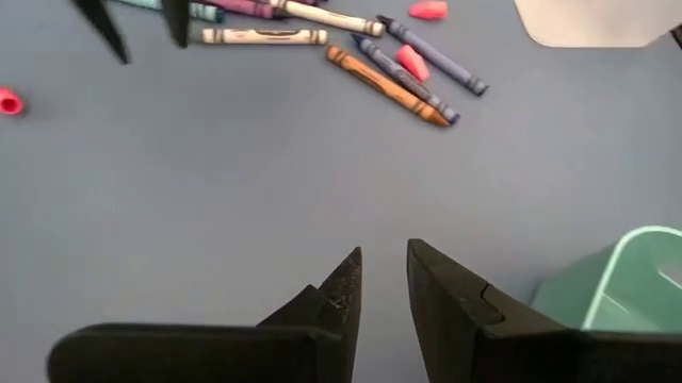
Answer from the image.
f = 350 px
[INFO] the spot at pixel <114, 359> depth from viewpoint: 3.6 cm.
[INFO] straight-line distance the spot at pixel <353, 129> to the spot at pixel <82, 249>: 15.5 cm.
[INFO] the spot at pixel <23, 157> camera depth: 17.6 cm.
[INFO] dist the spot at pixel <492, 102> to the spot at pixel <329, 132>: 11.6 cm.
